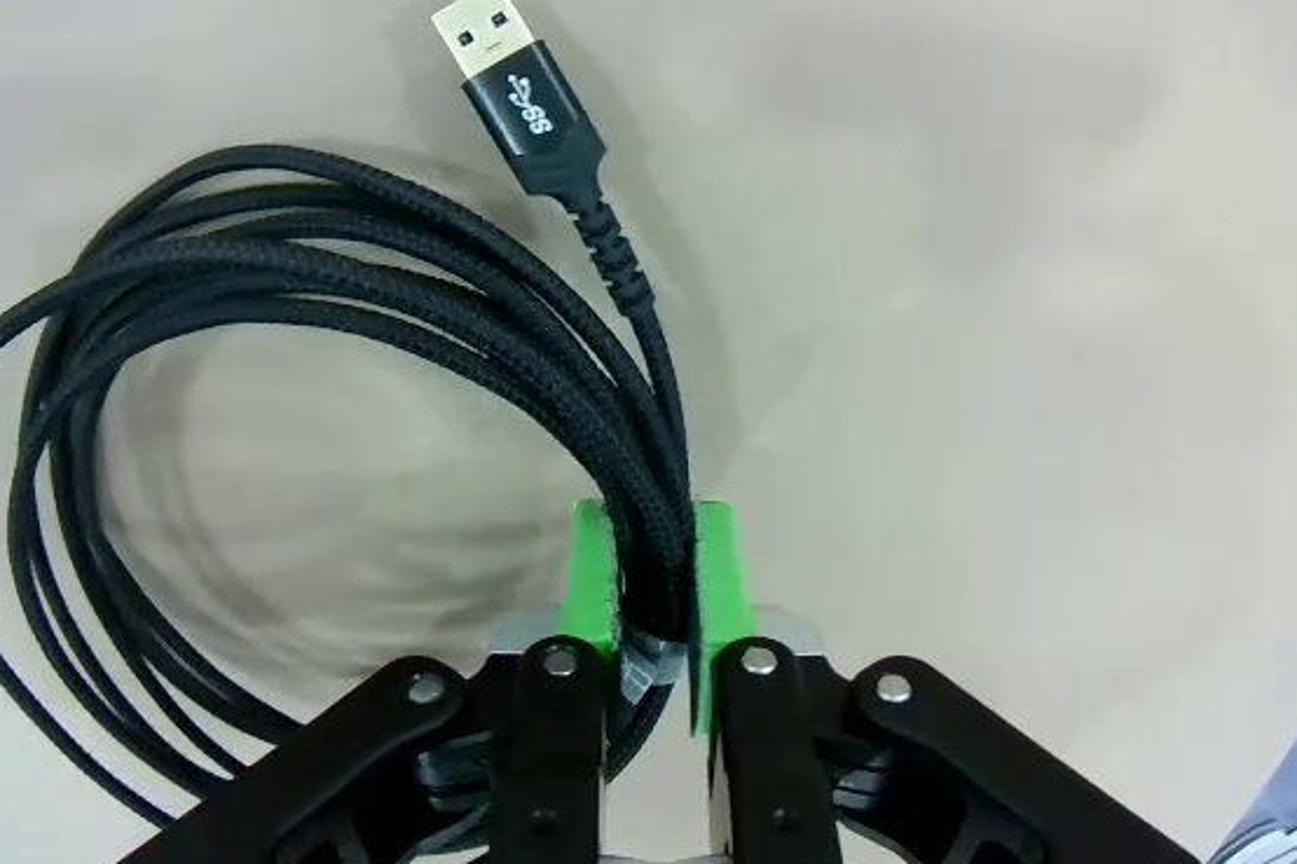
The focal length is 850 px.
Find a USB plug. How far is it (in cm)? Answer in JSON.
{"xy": [534, 118], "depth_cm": 12.4}
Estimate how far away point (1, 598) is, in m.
0.184
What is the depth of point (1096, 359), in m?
0.175
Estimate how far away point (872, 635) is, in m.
0.203
